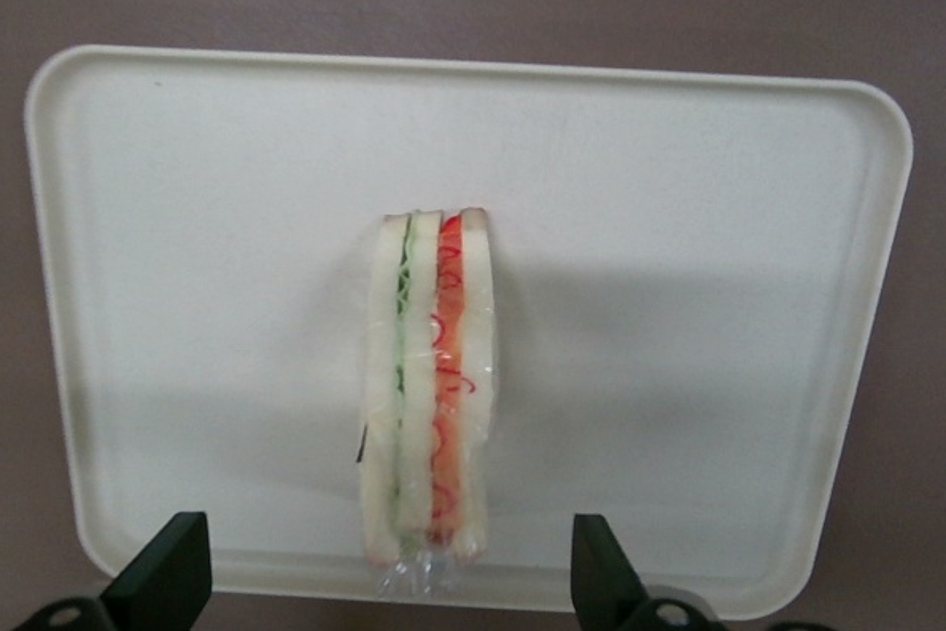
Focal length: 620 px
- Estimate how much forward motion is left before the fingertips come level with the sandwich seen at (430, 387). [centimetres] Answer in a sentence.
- To be level with the sandwich seen at (430, 387), the gripper must still advance 5.8 centimetres.
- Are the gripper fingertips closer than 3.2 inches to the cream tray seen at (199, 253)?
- No.
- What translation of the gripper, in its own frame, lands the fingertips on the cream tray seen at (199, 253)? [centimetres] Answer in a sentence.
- Move the gripper 9.9 centimetres left, 6.4 centimetres up and 13.5 centimetres forward.
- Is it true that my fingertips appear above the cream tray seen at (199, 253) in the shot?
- No.
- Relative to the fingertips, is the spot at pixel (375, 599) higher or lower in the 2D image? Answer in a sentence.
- In the 2D image, the spot at pixel (375, 599) appears lower than the fingertips.
